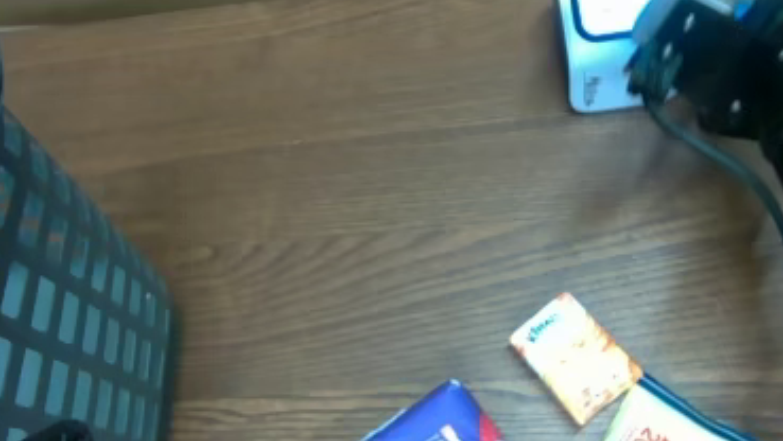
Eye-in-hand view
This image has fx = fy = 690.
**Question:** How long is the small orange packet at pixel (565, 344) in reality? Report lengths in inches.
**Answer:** 2.9 inches

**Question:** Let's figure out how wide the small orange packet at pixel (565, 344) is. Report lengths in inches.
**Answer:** 2.0 inches

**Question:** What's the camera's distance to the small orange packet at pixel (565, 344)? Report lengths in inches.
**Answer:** 18.1 inches

